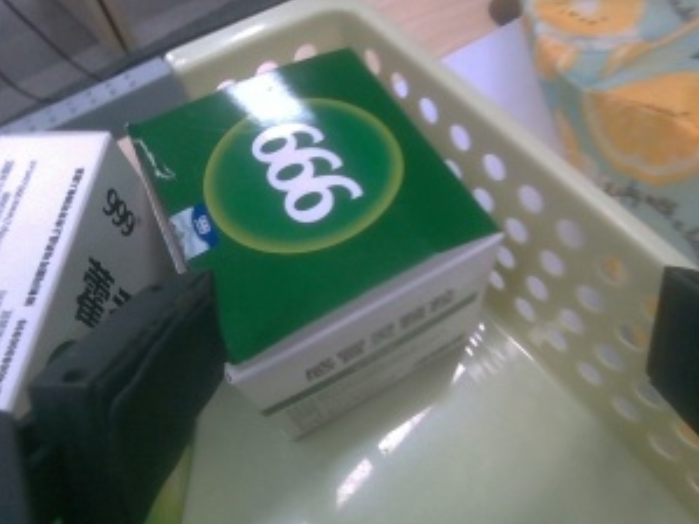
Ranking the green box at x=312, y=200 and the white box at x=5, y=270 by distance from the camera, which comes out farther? The green box
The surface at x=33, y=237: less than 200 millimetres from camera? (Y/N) Y
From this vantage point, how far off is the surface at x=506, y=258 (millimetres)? 168 millimetres
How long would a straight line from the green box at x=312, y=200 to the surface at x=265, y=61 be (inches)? 2.4 inches
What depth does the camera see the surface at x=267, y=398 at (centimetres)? 13.3 centimetres
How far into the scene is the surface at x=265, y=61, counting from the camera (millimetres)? 167 millimetres
